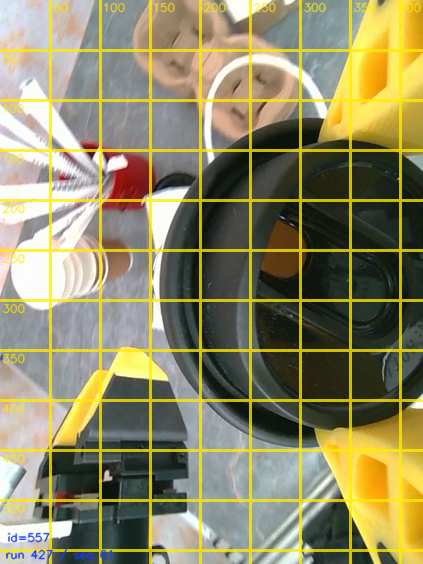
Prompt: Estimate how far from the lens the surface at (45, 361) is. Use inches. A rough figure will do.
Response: 28

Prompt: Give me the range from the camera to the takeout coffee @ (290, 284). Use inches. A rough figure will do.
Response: 3

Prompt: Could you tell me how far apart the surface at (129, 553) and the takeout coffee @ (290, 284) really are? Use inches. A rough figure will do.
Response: 8

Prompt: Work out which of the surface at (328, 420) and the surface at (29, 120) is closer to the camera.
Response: surface at (328, 420)

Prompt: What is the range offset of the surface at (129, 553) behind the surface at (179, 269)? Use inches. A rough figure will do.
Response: 4

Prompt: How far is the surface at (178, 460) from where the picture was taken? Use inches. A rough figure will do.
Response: 8

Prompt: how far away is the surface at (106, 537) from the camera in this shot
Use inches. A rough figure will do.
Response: 7

